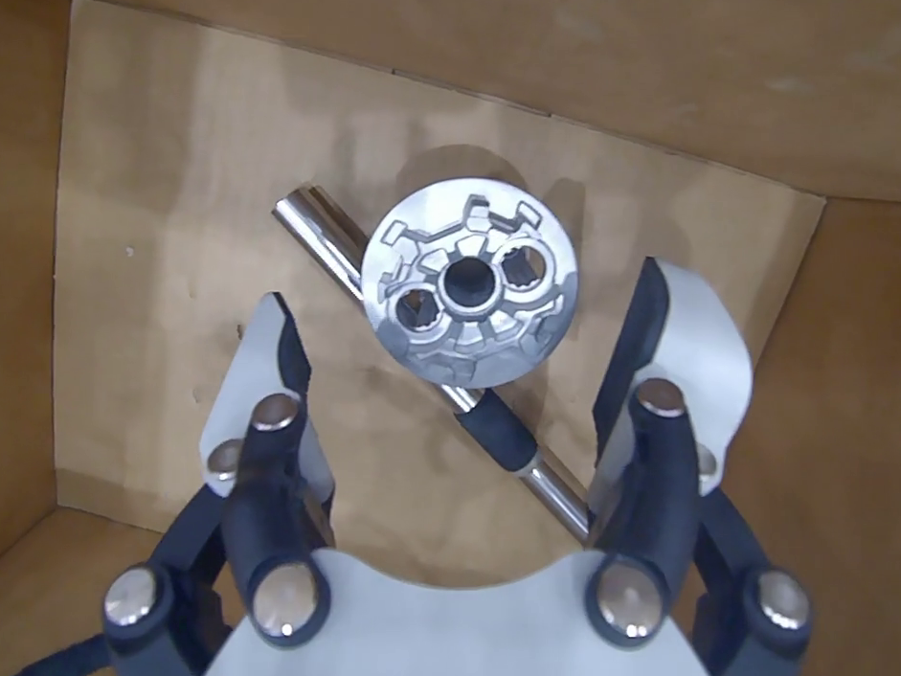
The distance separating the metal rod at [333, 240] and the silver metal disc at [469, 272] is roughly 2.3 inches.
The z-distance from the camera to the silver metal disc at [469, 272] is 5.0 inches.
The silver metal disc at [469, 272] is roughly 2.3 inches across.
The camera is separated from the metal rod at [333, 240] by 6.2 inches.
